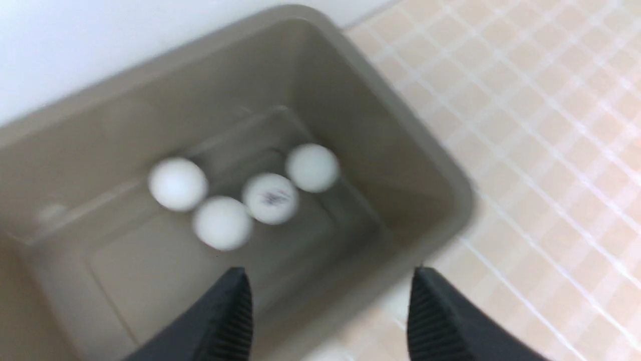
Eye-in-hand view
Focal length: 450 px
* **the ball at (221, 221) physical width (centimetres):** 4
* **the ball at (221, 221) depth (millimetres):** 328
